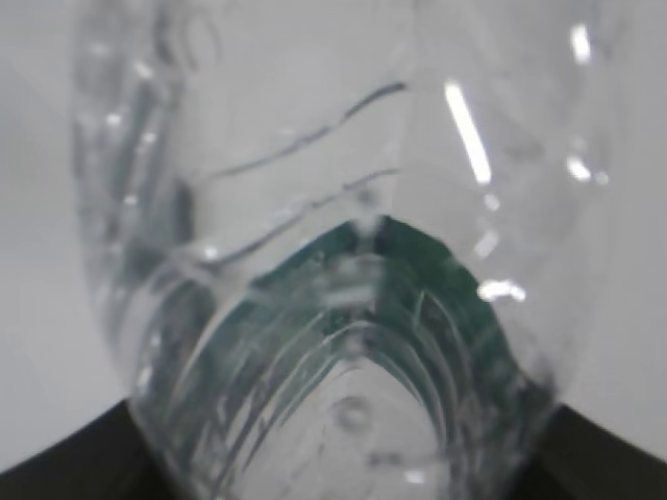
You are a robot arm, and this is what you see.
Measured in 3D, the distance from point 19,404 to point 648,473 is 37.5 cm.
Straight-line distance, point 520,448 to point 11,230: 28.7 cm.
The estimated depth of point 19,404 from the camera is 33.5 cm.
A string stretched from point 68,221 to point 15,46 would measure 10.5 cm.
Point 491,475 is at a depth of 8.5 cm.
In camera coordinates, point 15,46 has a depth of 23.8 cm.
